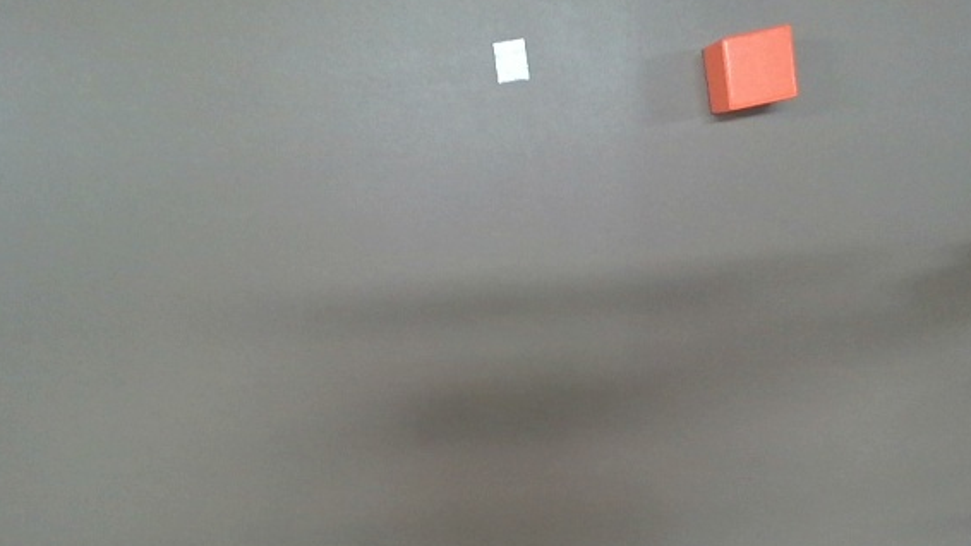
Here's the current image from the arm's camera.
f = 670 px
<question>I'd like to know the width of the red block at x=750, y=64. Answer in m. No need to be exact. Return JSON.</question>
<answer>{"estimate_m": 0.06}</answer>
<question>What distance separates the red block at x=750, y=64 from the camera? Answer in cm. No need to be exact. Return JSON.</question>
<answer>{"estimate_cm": 46}</answer>
